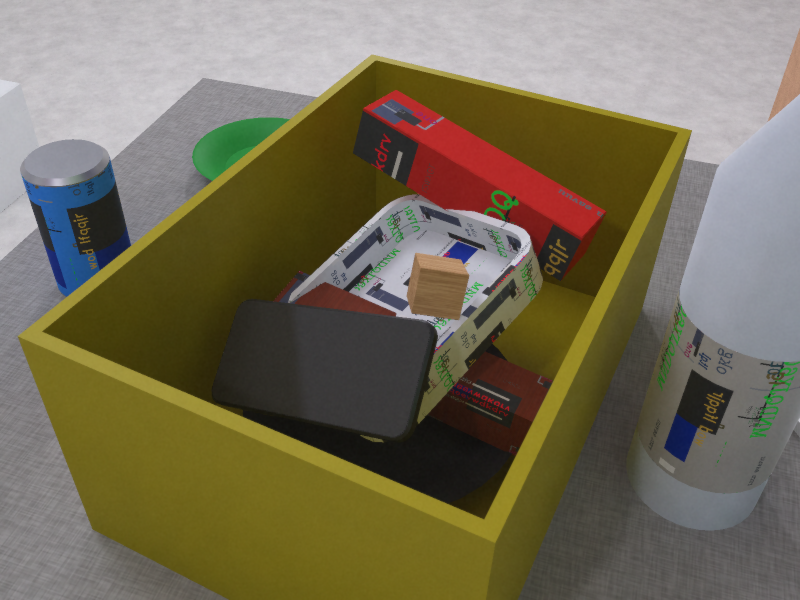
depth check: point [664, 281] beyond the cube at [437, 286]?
yes

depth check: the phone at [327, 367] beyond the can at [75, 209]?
no

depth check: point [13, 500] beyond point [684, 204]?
no

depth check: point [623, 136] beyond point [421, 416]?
yes

